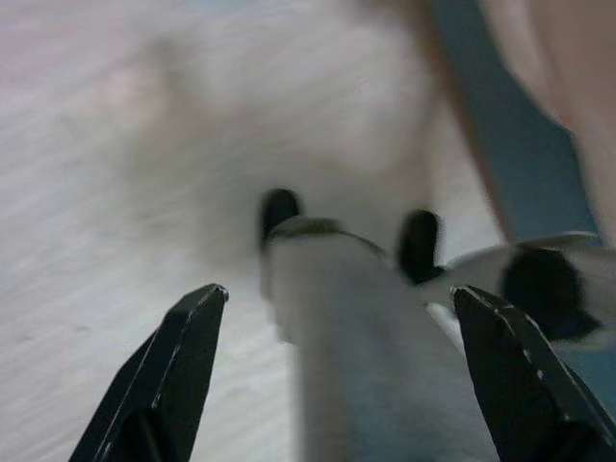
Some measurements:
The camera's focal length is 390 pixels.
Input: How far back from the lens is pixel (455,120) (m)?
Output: approx. 0.642 m
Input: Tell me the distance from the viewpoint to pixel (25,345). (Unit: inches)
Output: approx. 21.8 in
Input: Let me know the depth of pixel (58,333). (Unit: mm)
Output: approx. 559 mm
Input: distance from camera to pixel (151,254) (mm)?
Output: approx. 568 mm
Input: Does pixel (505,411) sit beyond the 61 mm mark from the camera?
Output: yes
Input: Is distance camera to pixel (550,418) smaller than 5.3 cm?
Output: no
